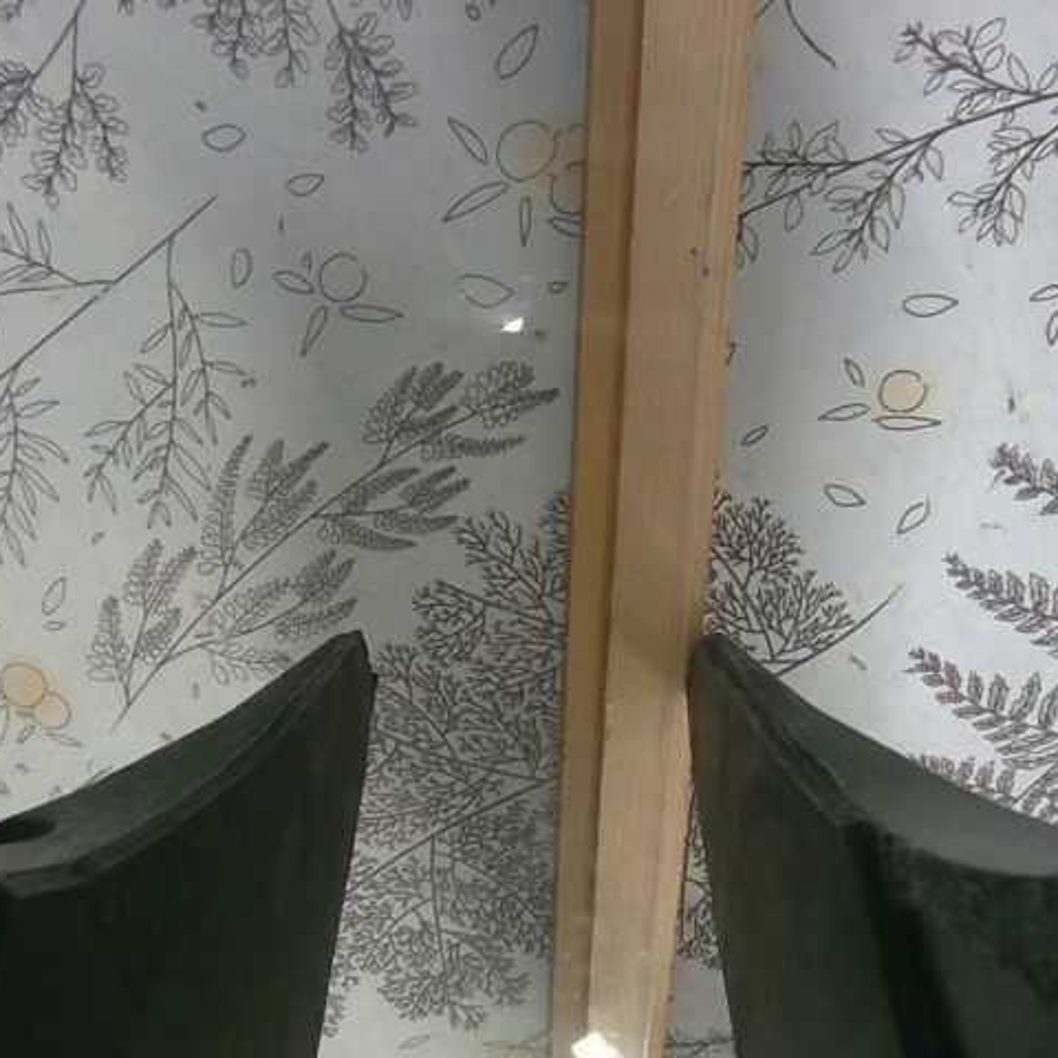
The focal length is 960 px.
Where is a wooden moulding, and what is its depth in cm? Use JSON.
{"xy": [671, 45], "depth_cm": 13.1}
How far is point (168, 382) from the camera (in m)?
0.168
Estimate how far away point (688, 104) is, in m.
0.133
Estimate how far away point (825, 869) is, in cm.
7.6
